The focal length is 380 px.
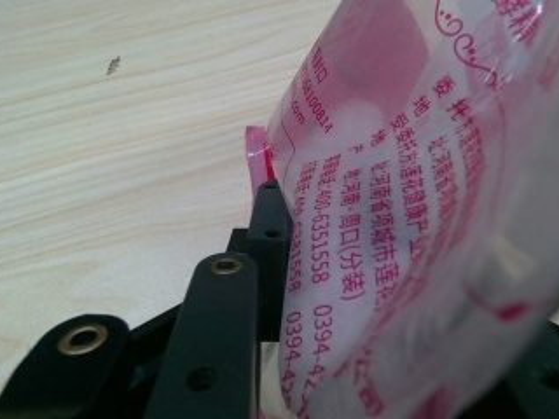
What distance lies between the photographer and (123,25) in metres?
0.245

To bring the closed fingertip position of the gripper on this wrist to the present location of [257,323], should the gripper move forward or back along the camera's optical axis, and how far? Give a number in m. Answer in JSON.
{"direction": "back", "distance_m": 0.045}

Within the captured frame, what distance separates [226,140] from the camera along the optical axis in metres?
0.190

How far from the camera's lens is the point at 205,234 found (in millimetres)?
164

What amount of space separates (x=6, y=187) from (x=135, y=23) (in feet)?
0.425

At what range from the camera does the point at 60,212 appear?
0.174 m

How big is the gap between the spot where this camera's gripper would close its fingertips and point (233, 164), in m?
0.084

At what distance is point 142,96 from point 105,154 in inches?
1.61

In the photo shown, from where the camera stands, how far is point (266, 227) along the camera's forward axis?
9.1cm

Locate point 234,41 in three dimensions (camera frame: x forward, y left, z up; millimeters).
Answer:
(231, 27, 102)

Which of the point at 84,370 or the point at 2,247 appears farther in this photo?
the point at 2,247

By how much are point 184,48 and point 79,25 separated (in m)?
0.075

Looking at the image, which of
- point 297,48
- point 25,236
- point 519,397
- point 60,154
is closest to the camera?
point 519,397

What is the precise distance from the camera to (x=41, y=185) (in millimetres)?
182

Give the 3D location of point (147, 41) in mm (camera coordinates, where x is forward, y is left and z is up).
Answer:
(235, 80, 103)

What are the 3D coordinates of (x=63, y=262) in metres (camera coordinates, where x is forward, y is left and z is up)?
(0.161, 0.088, -0.022)

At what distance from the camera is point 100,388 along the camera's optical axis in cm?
5.2

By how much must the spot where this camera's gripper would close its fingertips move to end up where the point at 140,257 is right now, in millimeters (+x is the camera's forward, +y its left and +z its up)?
(50, 74, -18)

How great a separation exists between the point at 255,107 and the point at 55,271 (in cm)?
11.9

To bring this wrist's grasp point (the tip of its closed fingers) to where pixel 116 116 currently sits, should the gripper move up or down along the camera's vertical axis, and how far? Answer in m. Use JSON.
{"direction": "up", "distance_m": 0.051}

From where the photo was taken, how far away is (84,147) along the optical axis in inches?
7.59

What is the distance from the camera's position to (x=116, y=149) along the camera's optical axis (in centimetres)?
19.1

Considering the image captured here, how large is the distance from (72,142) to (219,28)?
0.367ft

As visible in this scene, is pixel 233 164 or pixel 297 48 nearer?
pixel 233 164

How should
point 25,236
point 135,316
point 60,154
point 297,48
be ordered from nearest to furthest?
point 135,316 → point 25,236 → point 60,154 → point 297,48

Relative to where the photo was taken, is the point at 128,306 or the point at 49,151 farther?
the point at 49,151

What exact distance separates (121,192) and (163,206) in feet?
0.072
